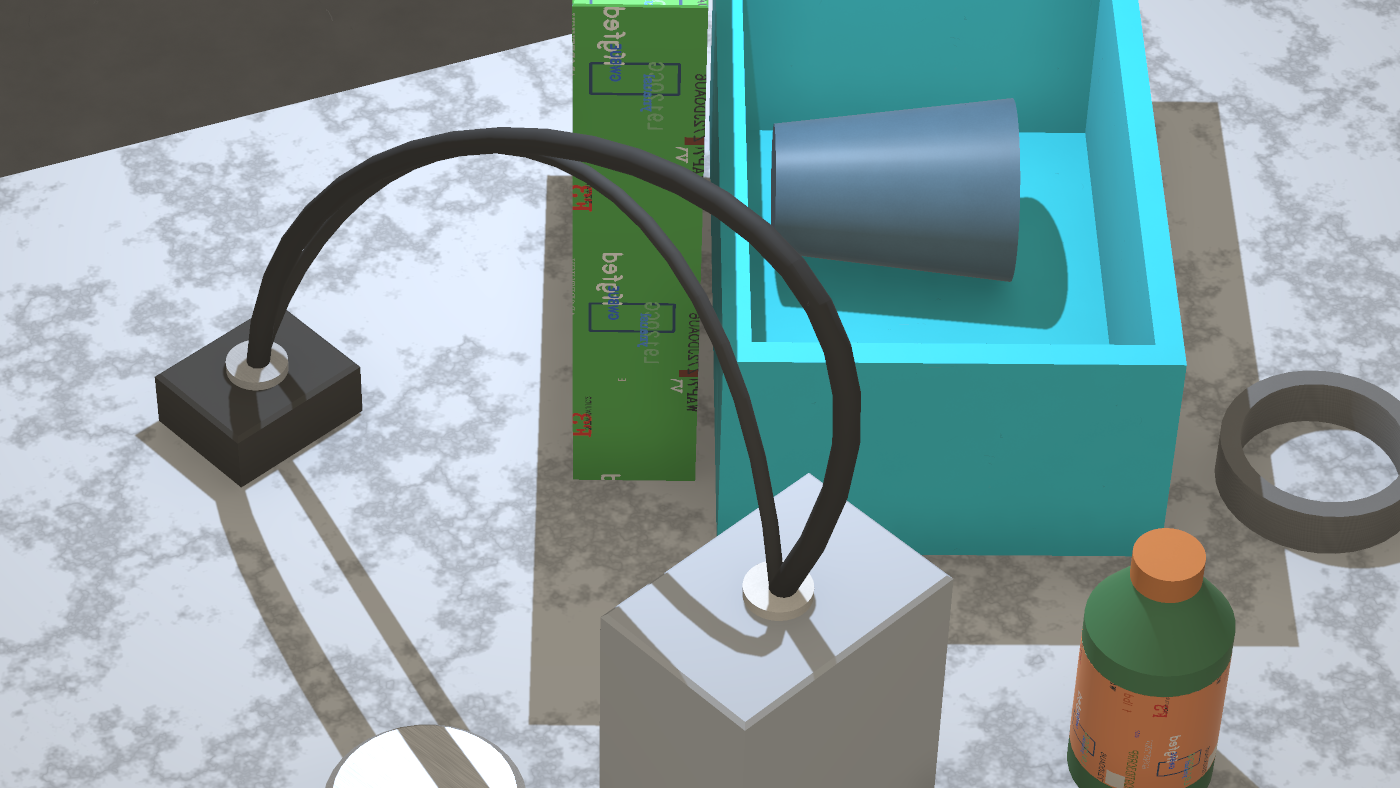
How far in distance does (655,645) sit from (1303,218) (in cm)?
54.2

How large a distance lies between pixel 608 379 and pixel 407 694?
169mm

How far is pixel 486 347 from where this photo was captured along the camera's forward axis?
78.44 inches

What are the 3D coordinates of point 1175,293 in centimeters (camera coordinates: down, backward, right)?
(-4.4, -185.2, 20.9)

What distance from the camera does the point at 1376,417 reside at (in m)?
1.95

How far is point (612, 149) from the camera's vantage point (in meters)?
1.66

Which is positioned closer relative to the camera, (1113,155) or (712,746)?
(712,746)

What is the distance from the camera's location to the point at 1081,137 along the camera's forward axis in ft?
6.91

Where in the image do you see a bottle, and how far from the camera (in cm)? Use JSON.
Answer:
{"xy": [1152, 671], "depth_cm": 173.2}

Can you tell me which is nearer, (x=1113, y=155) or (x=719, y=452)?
(x=719, y=452)

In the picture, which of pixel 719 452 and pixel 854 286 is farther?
pixel 854 286

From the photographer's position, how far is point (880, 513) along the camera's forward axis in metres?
1.88

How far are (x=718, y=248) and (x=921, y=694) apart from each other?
0.27 meters

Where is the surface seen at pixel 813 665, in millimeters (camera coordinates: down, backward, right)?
(107, -1662, 45)

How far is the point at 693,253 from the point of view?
1832mm

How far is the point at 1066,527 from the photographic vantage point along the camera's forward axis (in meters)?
1.89

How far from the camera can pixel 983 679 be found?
6.066 feet

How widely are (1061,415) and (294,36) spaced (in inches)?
57.17
